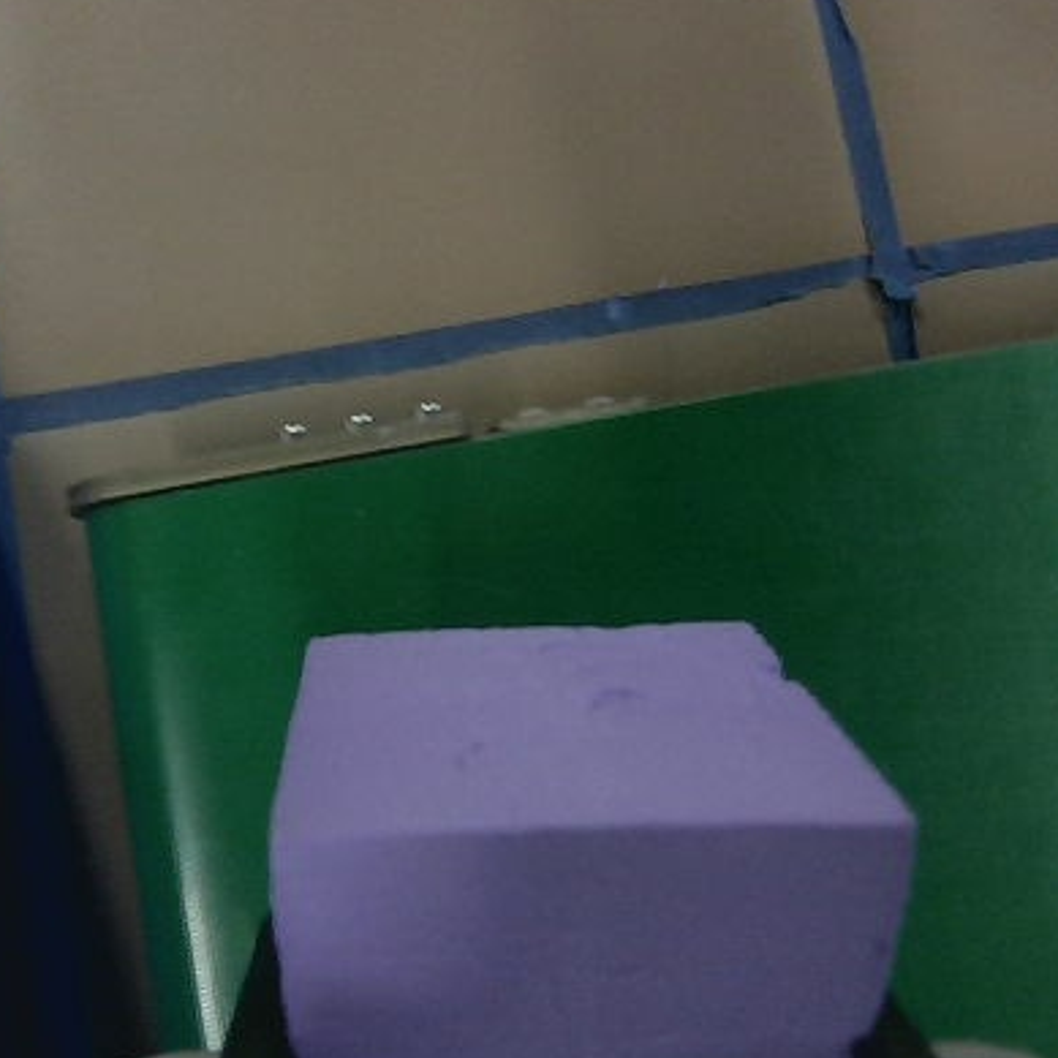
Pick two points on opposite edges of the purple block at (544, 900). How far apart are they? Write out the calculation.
Real size ≈ 5.7 cm
Edges: (276, 900), (904, 900)
Apparent size = 904 - 276 = 628 px
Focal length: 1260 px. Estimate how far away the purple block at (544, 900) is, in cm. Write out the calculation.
Distance = focal length · real size / apparent size = 1260 · 5.7 / 628 = 11.4 cm
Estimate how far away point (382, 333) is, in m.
0.329
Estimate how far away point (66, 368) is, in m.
0.321
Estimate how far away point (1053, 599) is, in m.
0.259
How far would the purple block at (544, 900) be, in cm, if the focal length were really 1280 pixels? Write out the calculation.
Distance = focal length · real size / apparent size = 1280 · 5.7 / 628 = 11.6 cm
